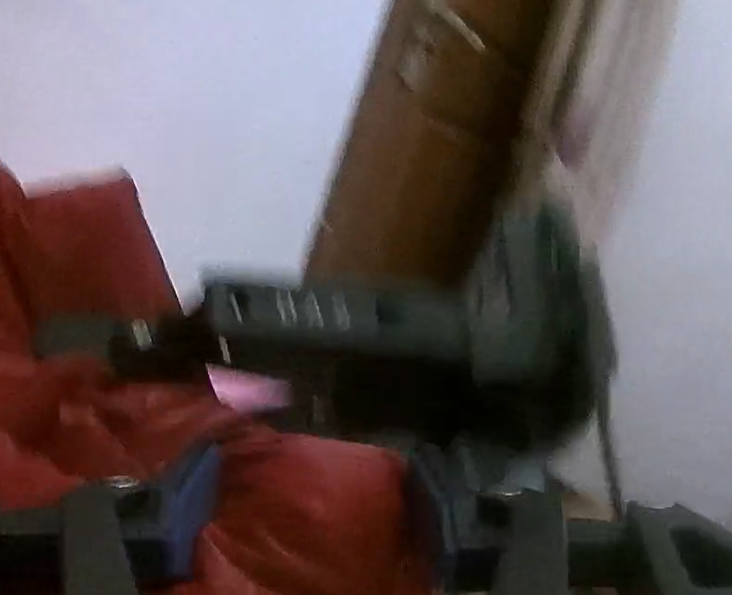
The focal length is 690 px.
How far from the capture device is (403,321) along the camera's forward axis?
169 millimetres

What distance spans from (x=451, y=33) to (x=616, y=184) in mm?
678

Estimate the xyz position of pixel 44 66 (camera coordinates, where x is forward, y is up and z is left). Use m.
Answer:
(0.547, 0.207, 0.284)

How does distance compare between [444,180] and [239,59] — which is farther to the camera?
[444,180]

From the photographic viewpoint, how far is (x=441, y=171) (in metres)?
1.218

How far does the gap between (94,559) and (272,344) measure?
0.093 meters

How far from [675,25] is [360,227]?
1.073 meters

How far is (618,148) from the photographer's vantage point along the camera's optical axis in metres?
1.499

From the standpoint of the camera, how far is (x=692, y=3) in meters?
1.500

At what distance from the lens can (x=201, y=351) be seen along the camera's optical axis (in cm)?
16.6

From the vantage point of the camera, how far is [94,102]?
0.606m

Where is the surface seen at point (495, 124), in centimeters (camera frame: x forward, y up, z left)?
(132.1, 34.0, -25.8)

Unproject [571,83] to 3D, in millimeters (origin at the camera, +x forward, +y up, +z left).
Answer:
(1273, 417, -406)

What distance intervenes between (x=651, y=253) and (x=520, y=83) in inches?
21.85

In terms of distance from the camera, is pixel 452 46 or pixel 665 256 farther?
pixel 665 256

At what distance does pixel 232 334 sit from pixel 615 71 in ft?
4.573

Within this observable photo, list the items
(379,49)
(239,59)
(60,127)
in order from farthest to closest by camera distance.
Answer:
(379,49)
(239,59)
(60,127)

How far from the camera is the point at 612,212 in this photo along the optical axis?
1.595 m

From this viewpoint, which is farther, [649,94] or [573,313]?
[649,94]

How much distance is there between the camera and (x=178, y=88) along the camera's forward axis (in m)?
0.686

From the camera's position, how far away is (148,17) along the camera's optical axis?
24.25 inches

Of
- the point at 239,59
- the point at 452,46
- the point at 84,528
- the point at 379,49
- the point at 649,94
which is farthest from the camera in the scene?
the point at 649,94

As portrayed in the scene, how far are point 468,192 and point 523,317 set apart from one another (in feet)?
3.881
